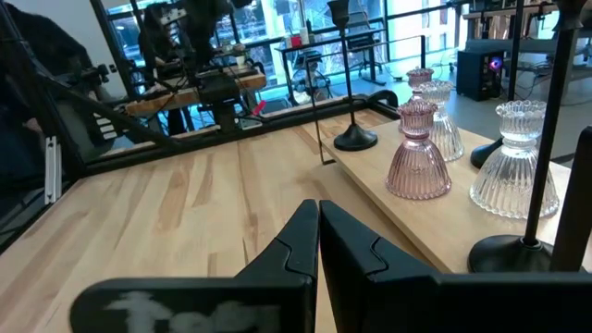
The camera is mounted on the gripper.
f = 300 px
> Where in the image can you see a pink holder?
column 417, row 152
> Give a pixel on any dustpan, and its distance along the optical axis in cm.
I don't see any dustpan in this image.
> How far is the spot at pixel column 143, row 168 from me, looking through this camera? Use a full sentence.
From the lens, the spot at pixel column 143, row 168 is about 68.1 centimeters away.
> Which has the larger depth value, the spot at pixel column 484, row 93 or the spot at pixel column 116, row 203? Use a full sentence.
Depth comparison of the spot at pixel column 484, row 93 and the spot at pixel column 116, row 203: the farther is the spot at pixel column 484, row 93.
